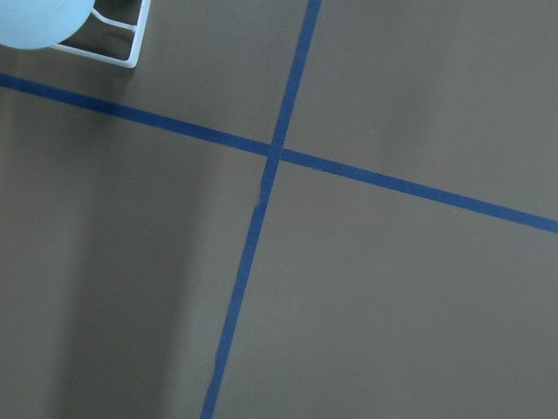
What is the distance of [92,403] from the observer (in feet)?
1.098

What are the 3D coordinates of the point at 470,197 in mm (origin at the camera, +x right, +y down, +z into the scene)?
(158, -9, 335)

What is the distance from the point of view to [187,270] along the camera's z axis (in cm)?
32.9

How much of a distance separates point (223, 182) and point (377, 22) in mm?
176

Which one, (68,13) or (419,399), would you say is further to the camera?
(419,399)

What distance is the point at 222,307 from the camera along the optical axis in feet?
1.094

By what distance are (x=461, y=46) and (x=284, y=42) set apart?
0.143 m

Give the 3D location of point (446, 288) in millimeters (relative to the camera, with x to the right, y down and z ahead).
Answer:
(141, 68, 341)

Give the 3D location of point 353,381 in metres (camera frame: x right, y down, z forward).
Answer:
(0.063, 0.148, 0.345)

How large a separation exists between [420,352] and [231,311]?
165 millimetres

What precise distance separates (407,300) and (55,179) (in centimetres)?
30.3

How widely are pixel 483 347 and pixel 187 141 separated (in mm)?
304

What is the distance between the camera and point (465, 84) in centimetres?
32.7

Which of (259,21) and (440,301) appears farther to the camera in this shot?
(440,301)

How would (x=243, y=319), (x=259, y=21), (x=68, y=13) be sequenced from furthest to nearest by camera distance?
1. (x=243, y=319)
2. (x=259, y=21)
3. (x=68, y=13)

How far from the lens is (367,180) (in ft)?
1.080

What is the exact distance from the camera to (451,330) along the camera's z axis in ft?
1.131

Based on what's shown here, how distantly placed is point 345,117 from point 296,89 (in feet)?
0.148

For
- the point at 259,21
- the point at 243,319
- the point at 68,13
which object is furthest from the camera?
the point at 243,319

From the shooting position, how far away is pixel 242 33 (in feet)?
1.033

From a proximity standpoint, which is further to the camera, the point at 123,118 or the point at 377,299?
the point at 377,299

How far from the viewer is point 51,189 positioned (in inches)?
12.55

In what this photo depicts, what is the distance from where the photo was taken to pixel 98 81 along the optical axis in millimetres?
313
